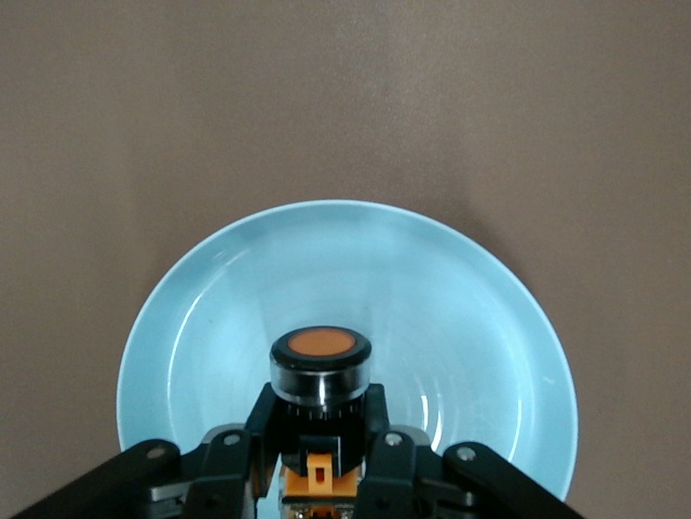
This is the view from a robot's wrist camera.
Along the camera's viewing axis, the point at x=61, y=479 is 8 inches out.
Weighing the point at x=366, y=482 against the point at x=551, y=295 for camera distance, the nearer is the point at x=366, y=482.
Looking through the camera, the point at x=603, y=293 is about 7 inches away.
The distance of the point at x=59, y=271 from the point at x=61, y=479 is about 4 inches.
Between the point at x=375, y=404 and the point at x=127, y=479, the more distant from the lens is the point at x=375, y=404.
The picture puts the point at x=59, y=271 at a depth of 7 inches.
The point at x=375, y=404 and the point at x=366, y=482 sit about 2 inches from each other.
